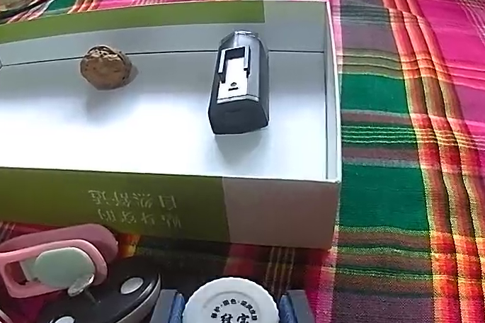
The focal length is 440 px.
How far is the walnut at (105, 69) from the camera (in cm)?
24.3
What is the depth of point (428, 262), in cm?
14.7
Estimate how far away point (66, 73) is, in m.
0.265
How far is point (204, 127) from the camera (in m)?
0.211
